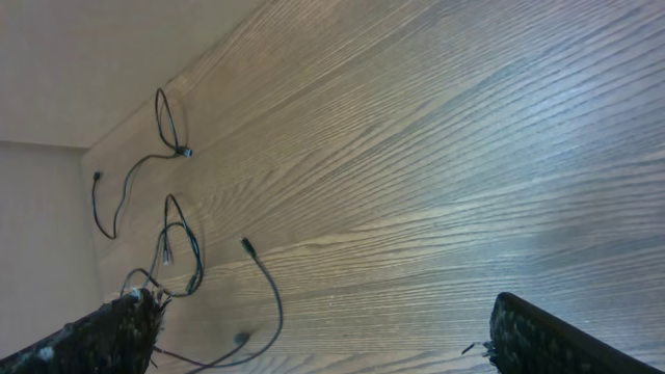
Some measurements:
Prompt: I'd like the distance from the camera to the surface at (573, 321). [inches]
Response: 12.6in

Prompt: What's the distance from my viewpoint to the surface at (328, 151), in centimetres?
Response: 46.9cm

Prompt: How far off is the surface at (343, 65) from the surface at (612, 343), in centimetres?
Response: 41.5cm

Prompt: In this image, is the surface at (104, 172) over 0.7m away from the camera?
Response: yes

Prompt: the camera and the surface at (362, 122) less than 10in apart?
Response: no

